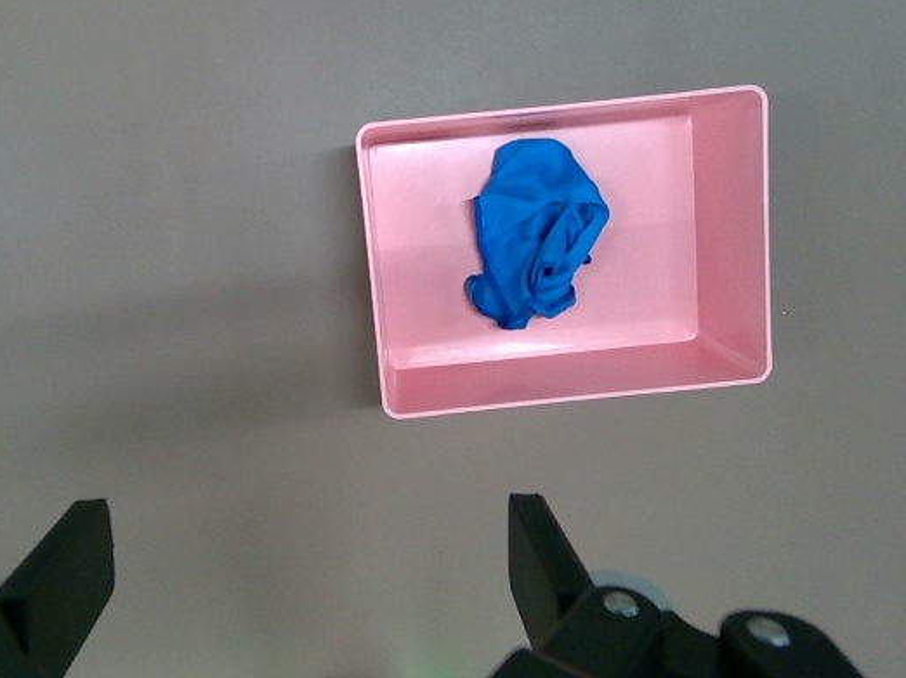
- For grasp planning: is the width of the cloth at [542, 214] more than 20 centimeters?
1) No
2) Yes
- 1
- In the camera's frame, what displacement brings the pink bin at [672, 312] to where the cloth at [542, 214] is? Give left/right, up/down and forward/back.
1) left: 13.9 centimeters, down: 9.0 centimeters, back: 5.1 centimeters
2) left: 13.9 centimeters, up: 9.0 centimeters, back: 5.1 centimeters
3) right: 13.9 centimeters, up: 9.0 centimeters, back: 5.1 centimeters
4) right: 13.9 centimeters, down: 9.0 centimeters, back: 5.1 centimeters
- 2
